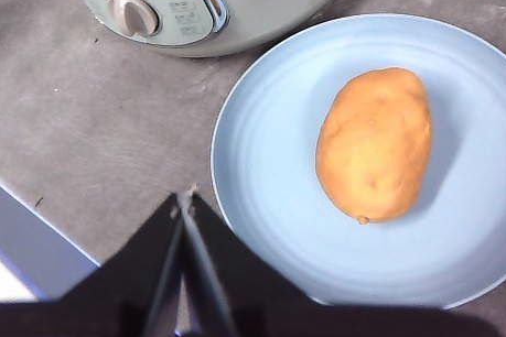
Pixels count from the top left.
- Centered and lined up on top of the knob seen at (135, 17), would the potato extend past both ends of it?
= yes
- Seen by the camera, which item is not farther right, the knob or the potato?
= the knob
- If a cursor that belongs on the knob sat on the potato instead, which way would it be off, left or right?
= right
- If a claw at its widest opening fit the potato with no room to spare, could it pick up the knob?
= yes
- Someone facing the camera is told to glance toward the plate seen at (458, 243). With 12 o'clock straight ahead, should they glance nearer 9 o'clock or 3 o'clock?
= 9 o'clock
